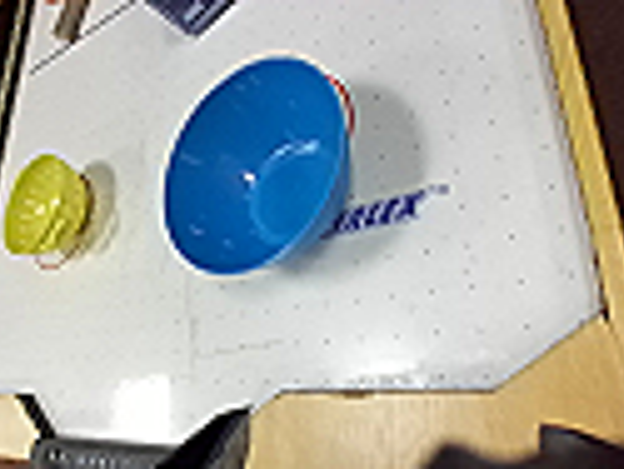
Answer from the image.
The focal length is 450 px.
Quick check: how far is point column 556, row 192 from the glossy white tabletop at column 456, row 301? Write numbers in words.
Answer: eighty-two millimetres
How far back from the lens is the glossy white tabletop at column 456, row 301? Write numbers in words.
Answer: two hundred sixty-two millimetres
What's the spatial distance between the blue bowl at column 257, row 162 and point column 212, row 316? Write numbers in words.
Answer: one hundred thirty-two millimetres
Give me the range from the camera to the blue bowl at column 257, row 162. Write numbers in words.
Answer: three hundred seventy millimetres
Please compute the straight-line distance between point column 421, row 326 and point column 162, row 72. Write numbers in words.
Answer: four hundred twenty millimetres
